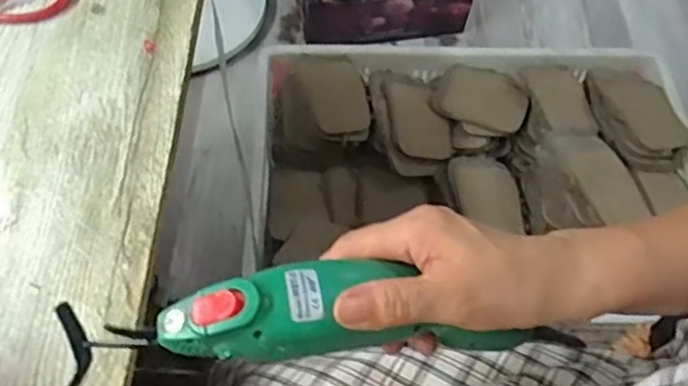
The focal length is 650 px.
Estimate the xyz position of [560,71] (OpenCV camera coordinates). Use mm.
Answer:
(329, -187, 988)

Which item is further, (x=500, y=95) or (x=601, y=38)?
(x=601, y=38)

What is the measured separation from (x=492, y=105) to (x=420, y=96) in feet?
0.350

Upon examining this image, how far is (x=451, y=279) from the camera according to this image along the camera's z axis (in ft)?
1.032

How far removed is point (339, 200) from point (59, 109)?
0.494m

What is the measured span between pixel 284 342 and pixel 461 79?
0.737m

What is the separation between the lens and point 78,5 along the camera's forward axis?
0.556m

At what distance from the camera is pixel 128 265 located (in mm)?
440

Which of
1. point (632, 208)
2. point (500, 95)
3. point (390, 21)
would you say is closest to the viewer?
point (632, 208)

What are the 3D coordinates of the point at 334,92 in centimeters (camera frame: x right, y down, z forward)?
(-1.3, -14.5, 92.1)

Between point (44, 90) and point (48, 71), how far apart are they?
0.067 ft

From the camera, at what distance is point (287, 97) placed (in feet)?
3.065

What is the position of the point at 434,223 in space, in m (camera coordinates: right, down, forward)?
(0.045, 0.014, 0.332)

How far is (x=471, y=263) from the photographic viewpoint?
1.054ft

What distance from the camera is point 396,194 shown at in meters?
0.956

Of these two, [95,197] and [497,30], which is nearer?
[95,197]

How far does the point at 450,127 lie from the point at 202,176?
0.440 metres

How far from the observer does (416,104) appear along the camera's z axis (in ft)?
3.075

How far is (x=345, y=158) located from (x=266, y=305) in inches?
25.72

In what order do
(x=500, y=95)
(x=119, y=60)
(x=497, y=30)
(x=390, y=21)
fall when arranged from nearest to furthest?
(x=119, y=60)
(x=500, y=95)
(x=390, y=21)
(x=497, y=30)

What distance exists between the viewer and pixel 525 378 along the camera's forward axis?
0.433m

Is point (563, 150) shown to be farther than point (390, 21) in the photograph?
No

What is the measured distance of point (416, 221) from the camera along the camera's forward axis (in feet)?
1.100
